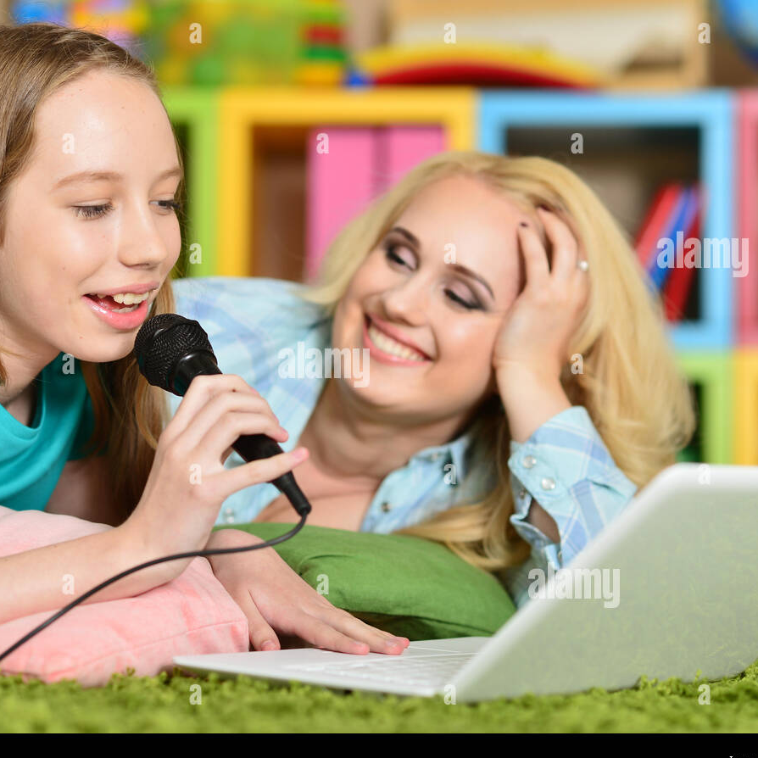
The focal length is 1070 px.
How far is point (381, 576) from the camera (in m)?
1.115
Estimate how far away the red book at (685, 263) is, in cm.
231.1
